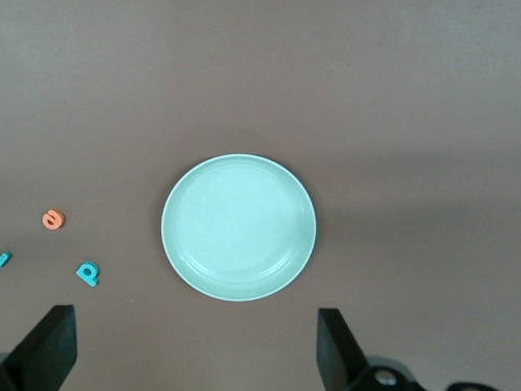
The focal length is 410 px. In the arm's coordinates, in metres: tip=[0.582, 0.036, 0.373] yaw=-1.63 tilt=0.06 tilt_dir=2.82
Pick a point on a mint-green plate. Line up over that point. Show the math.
Mint-green plate: pixel (238, 219)
Spot straight below the gripper: (220, 165)
Offset right in the image ≈ 0.022 m
Offset up in the image ≈ -0.075 m
Image right, in the arm's axes = (cos(yaw), sin(yaw)) = (cos(-1.63), sin(-1.63)) = (-0.059, -0.998)
Image up, in the arm's axes = (-sin(yaw), cos(yaw)) = (0.998, -0.059)
Move = offset right × image right + offset up × image up = 0.022 × (-0.059, -0.998) + (-0.075) × (0.998, -0.059) = (-0.076, -0.018) m
New position = tip + move = (0.582, 0.036) + (-0.076, -0.018) = (0.506, 0.018) m
Length of the move = √((-0.076)² + (-0.018)²) = 0.078 m
Already lined up (within 0.02 m)? 0.078 ≥ 0.02, so no
